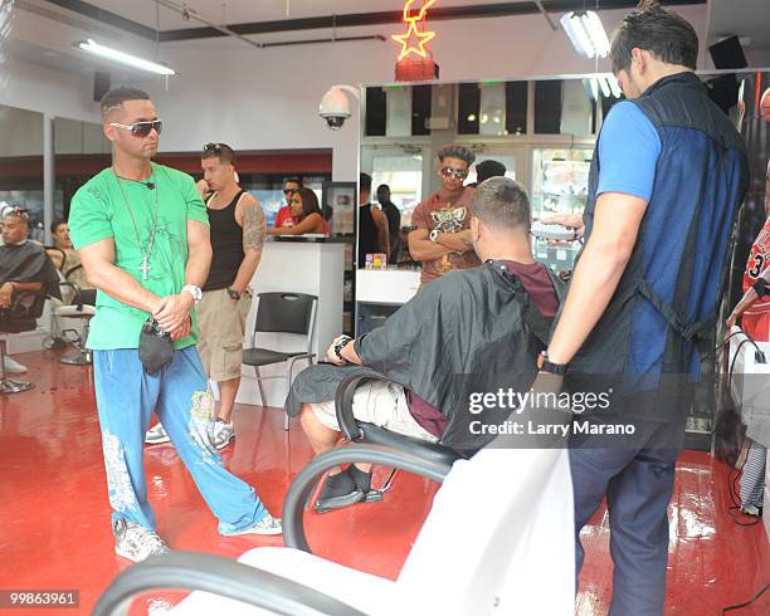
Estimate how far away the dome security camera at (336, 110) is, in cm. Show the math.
Endpoints: (338, 84), (338, 129)
Real size: about 32.2 cm
Size in the image = 129 - 84 = 45 px
Focal length: about 720 px
Depth = focal length * real size / size in the image = 720 * 32.2 / 45 = 515.2 cm
